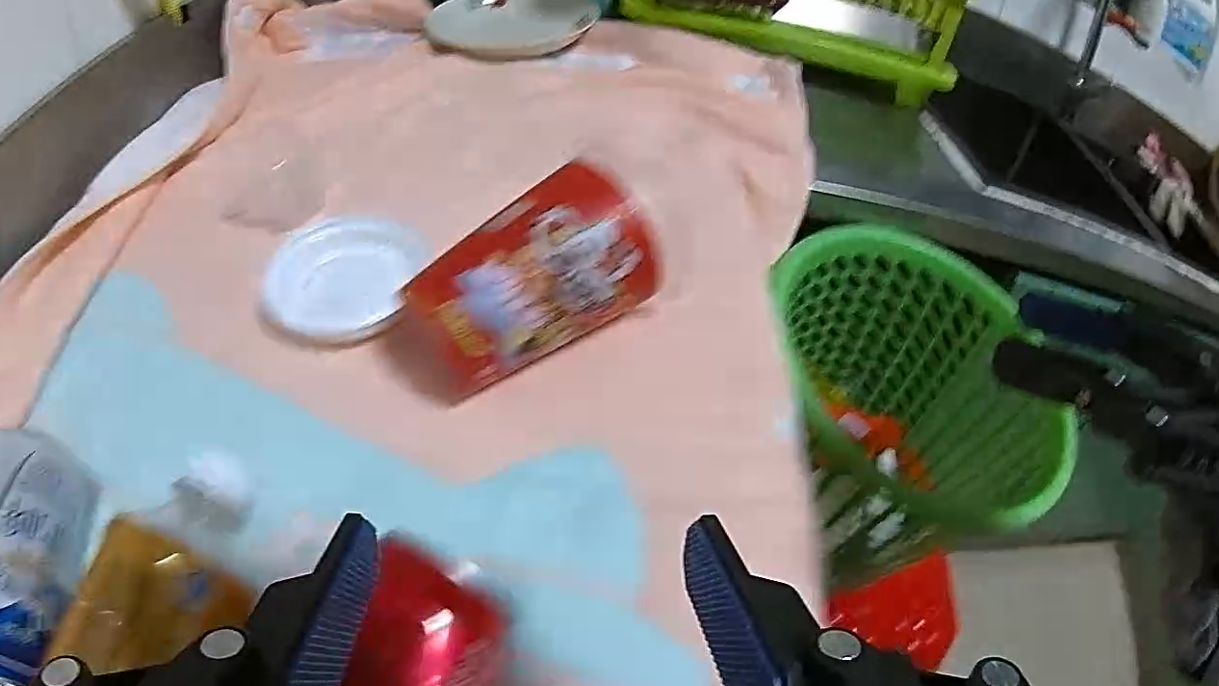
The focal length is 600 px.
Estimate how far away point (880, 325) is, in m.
0.478
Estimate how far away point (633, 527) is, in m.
0.235
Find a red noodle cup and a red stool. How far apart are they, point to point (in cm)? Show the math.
Red noodle cup: at (541, 281), depth ≈ 24.1 cm
Red stool: at (892, 609), depth ≈ 46.9 cm
Offset across the image ≈ 43.8 cm
Depth offset = 46.9 − 24.1 = 22.8 cm
Straight-line distance = √(offset across the image² + depth offset²) = √(43.8² + 22.8²) = 49.4 cm
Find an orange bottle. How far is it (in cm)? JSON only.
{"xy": [161, 599], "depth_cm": 15.1}
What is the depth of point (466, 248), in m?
0.249
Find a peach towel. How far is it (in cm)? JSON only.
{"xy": [527, 156], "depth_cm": 40.6}
